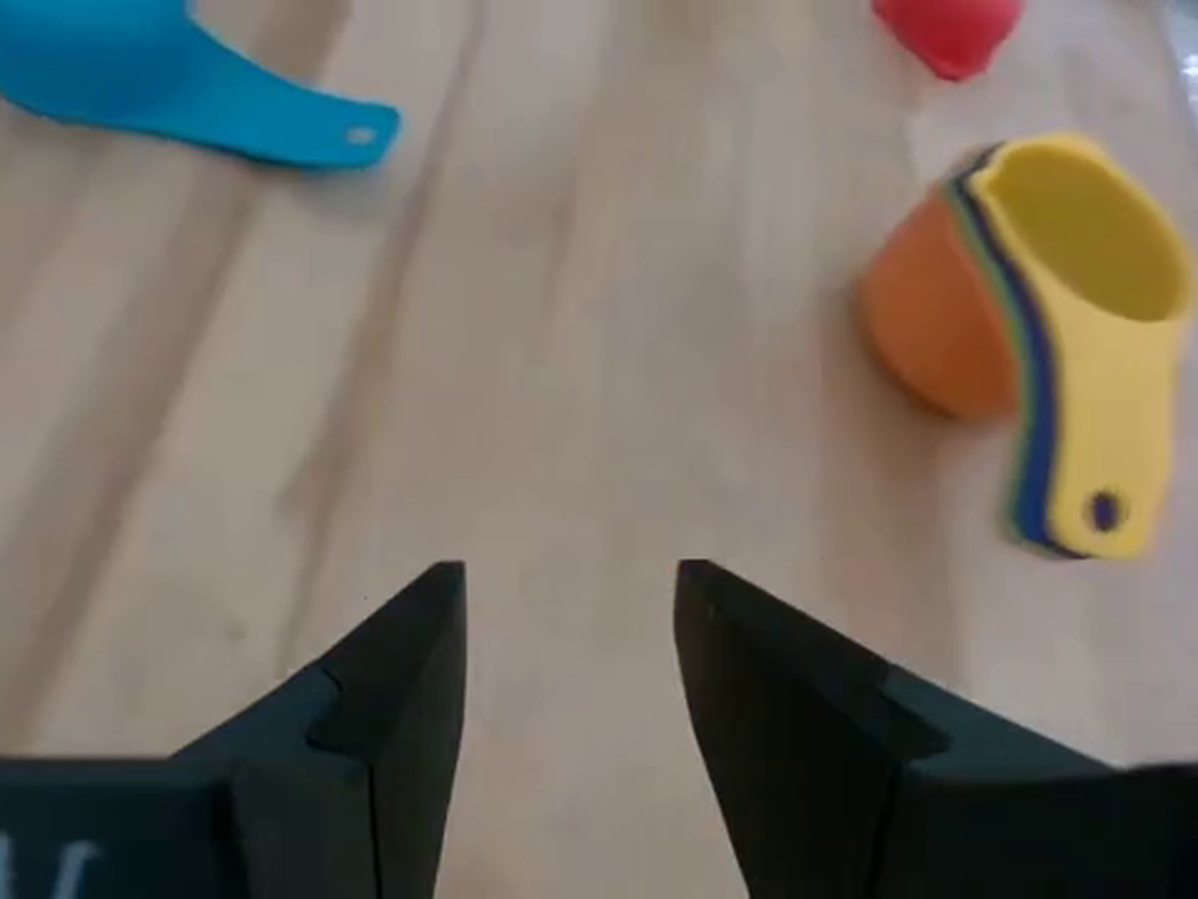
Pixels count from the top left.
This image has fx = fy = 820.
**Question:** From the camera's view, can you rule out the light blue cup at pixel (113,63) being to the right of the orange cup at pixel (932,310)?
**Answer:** Yes.

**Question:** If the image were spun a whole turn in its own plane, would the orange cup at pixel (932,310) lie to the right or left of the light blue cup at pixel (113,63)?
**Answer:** Right.

